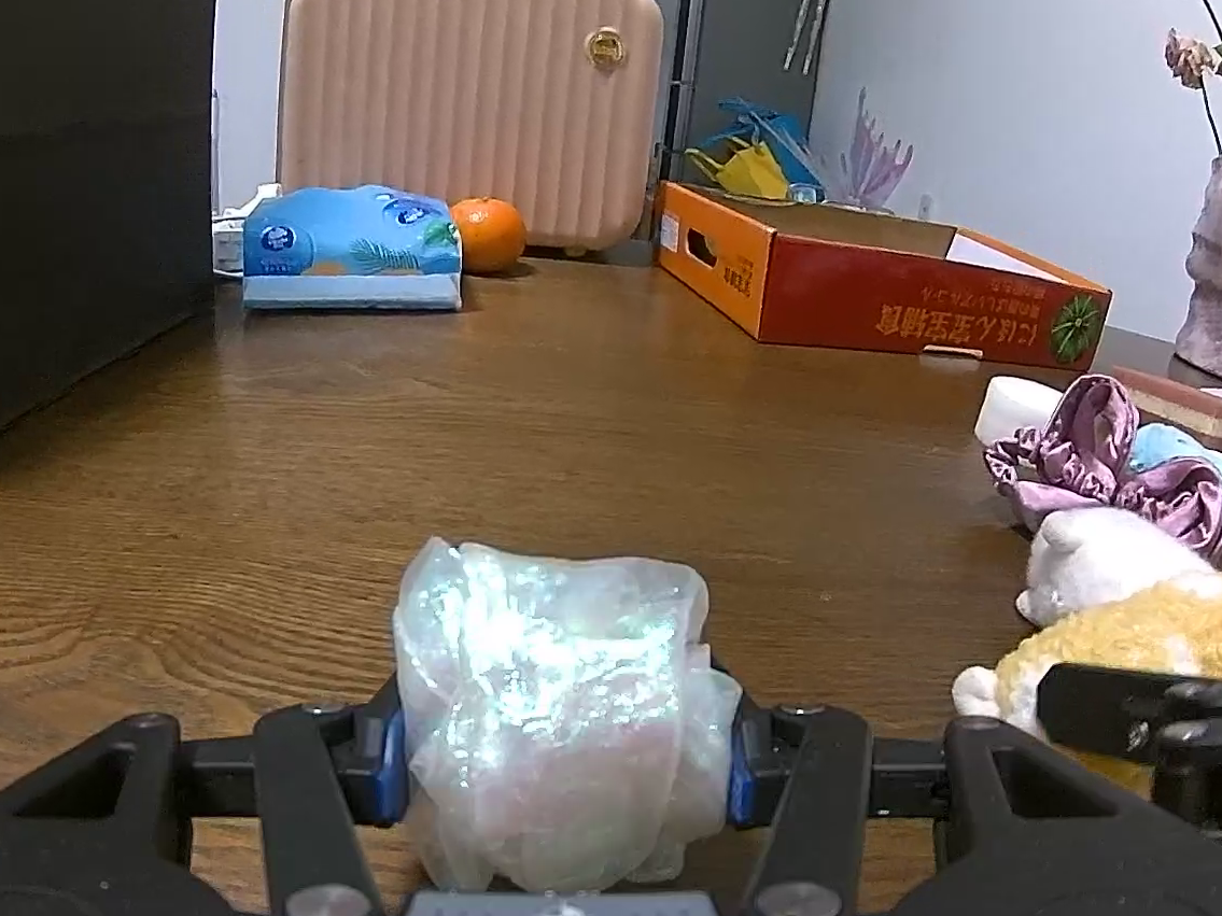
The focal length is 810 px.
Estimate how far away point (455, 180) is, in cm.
60.9
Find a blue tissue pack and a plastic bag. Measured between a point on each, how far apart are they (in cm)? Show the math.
Blue tissue pack: pixel (315, 248), depth: about 43.8 cm
Plastic bag: pixel (567, 714), depth: about 10.4 cm
Difference across the image: about 21.9 cm
Depth difference = 43.8 - 10.4 = 33.4 cm
Total distance = sqrt(difference across the image^2 + depth difference^2) = sqrt(21.9^2 + 33.4^2) = 39.9 cm
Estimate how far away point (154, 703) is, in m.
0.178
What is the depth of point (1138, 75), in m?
1.027
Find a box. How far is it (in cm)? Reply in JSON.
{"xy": [818, 277], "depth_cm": 47.7}
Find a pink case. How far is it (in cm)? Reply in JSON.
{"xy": [453, 78], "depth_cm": 56.9}
